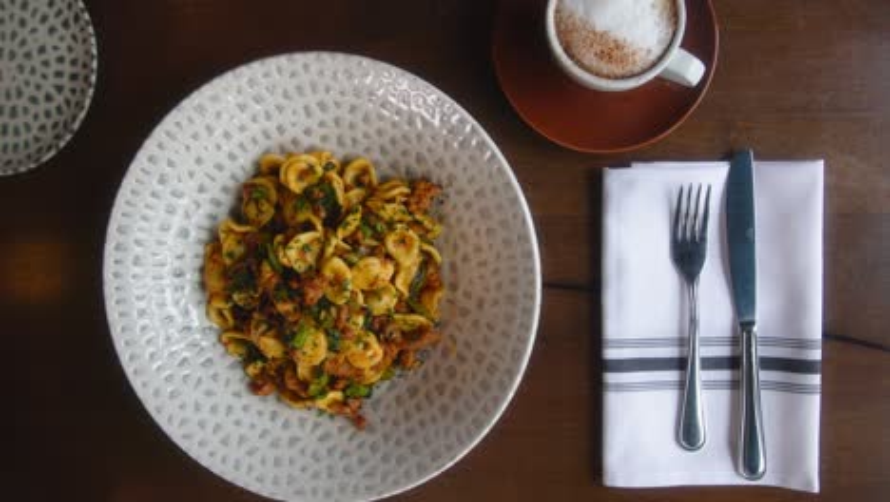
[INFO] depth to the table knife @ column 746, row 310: 81.7 centimeters
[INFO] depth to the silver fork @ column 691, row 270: 82.0 centimeters
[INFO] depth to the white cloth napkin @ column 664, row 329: 82.4 centimeters
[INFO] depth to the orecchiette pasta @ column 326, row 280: 76.9 centimeters
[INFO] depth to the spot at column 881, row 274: 83.5 centimeters
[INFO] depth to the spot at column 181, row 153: 76.6 centimeters
